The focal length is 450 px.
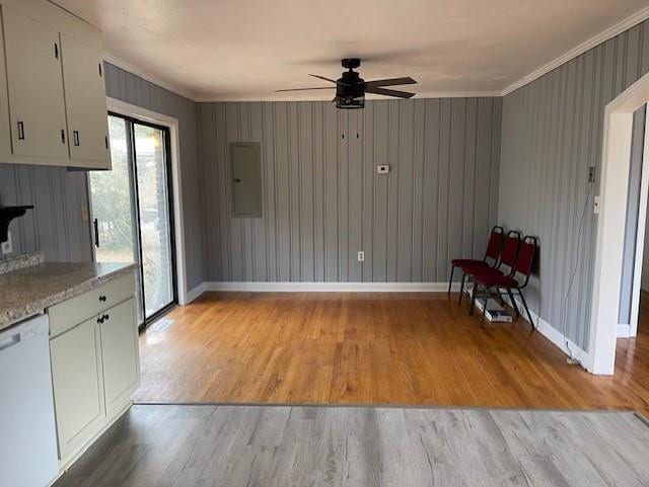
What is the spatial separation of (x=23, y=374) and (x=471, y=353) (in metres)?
3.07

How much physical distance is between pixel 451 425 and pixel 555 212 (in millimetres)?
2274

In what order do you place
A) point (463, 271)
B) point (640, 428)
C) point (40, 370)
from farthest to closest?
point (463, 271) > point (640, 428) > point (40, 370)

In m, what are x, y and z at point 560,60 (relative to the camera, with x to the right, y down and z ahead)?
(1.97, -1.53, 3.76)

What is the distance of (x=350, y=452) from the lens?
236 cm

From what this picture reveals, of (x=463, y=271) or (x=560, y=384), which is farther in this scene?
(x=463, y=271)

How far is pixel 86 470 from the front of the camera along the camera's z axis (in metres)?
2.24

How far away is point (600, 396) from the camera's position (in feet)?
9.60

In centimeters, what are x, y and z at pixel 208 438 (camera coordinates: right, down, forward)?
(-64, 108, 249)

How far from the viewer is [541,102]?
425 centimetres

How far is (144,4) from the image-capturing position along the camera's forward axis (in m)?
2.55

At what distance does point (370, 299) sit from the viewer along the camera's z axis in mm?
5465

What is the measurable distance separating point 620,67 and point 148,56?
3453mm

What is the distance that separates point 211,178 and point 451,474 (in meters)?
4.50

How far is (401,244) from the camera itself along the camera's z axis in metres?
5.64

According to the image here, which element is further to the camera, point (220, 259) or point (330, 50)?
point (220, 259)

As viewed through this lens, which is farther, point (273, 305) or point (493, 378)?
point (273, 305)

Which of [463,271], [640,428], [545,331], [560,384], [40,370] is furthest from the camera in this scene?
[463,271]

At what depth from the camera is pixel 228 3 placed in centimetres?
254

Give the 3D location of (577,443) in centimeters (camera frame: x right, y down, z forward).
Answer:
(135, 107, 240)

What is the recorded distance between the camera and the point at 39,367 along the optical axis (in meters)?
1.93

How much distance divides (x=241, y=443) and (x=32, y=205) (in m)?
1.90

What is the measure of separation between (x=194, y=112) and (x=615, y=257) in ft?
15.2
